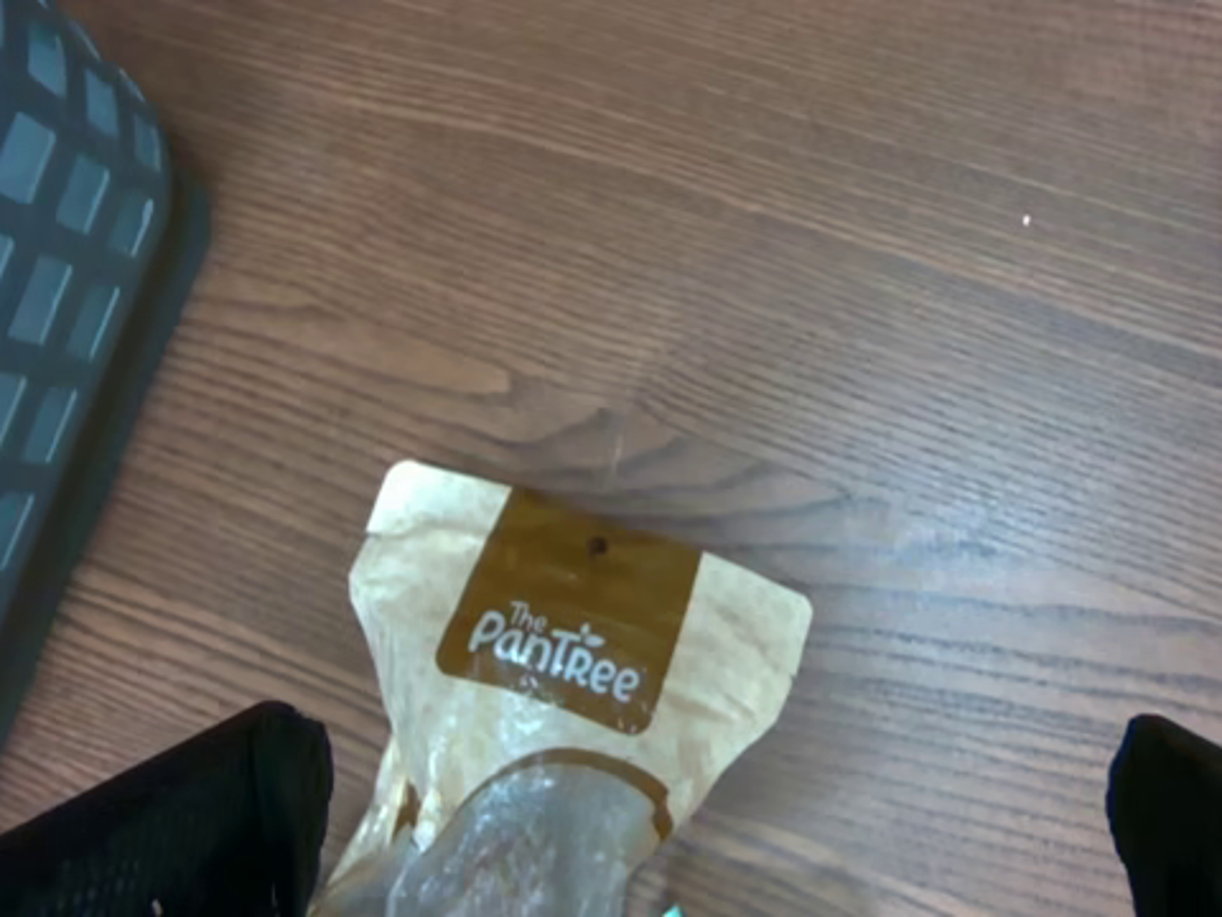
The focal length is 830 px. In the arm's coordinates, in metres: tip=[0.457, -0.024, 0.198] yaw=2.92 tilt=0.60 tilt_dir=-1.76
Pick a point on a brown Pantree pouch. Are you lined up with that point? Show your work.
Brown Pantree pouch: at (586, 648)
Where the gripper would land if it went straight down: (721, 644)
Gap right in the image ≈ -0.041 m
Gap up in the image ≈ -0.001 m
Image right, in the arm's axes = (cos(yaw), sin(yaw)) = (cos(2.92), sin(2.92)) = (-0.976, 0.220)
Image up, in the arm's axes = (-sin(yaw), cos(yaw)) = (-0.220, -0.976)
Move = gap right × image right + gap up × image up = -0.041 × (-0.976, 0.220) + (-0.001) × (-0.220, -0.976) = (0.040, -0.008) m
Goal = tip + move = (0.457, -0.024) + (0.040, -0.008) = (0.497, -0.032) m
Distance to move = √(0.040² + (-0.008)²) = 0.041 m
Lined up (within 0.02 m)? 0.041 ≥ 0.02, so no
